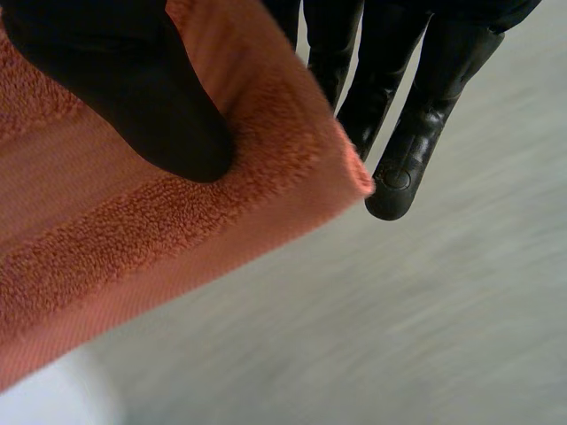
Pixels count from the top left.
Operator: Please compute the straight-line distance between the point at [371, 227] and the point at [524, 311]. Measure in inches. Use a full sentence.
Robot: The straight-line distance between the point at [371, 227] and the point at [524, 311] is 11.7 inches.
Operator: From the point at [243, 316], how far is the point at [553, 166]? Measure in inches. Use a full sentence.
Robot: The Euclidean distance from the point at [243, 316] to the point at [553, 166] measures 21.5 inches.
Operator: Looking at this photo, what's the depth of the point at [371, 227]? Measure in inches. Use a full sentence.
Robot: Looking through the camera, the point at [371, 227] is about 22.0 inches away.
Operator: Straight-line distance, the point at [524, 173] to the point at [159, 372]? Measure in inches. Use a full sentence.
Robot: The vector from the point at [524, 173] to the point at [159, 372] has a length of 26.4 inches.
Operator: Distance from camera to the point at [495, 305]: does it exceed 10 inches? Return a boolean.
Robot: true
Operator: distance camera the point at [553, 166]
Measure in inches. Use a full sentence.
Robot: From the viewpoint of this photo, the point at [553, 166] is 21.2 inches away.
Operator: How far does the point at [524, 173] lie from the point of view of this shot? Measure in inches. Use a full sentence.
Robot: The camera is separated from the point at [524, 173] by 21.3 inches.
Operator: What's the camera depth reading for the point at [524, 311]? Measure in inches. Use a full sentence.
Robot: The z-distance from the camera to the point at [524, 311] is 22.7 inches.
